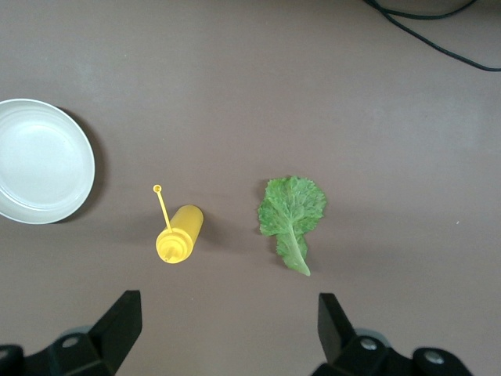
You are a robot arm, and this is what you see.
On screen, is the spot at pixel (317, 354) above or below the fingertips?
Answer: In the image, the spot at pixel (317, 354) is below the fingertips.
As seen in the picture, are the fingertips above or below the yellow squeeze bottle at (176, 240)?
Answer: The fingertips appear below the yellow squeeze bottle at (176, 240) in the picture.
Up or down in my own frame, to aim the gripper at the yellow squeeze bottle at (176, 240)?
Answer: The gripper should go down.
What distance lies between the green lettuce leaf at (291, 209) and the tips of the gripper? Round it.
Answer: Something like 36 centimeters.
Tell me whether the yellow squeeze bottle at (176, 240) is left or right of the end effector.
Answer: Left, no doubt.
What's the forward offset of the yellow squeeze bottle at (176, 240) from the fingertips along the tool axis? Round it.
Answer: About 21 centimeters.
